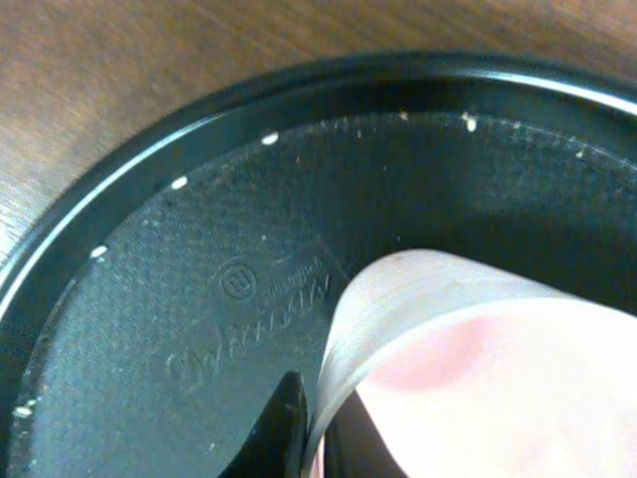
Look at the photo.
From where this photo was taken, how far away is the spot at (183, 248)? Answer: approx. 16.6 cm
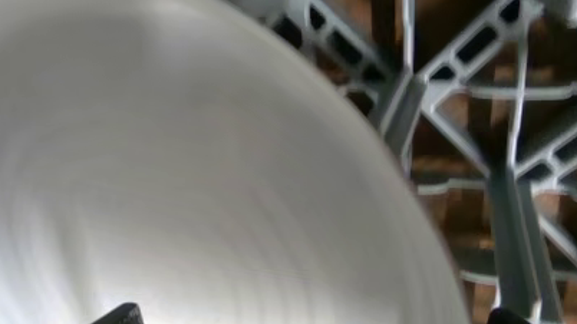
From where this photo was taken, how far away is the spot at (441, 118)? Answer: approx. 16.9 cm
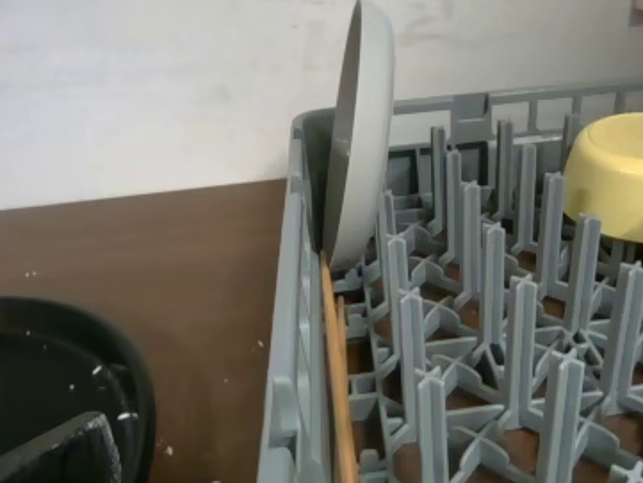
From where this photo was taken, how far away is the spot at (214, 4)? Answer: approx. 54.8 cm
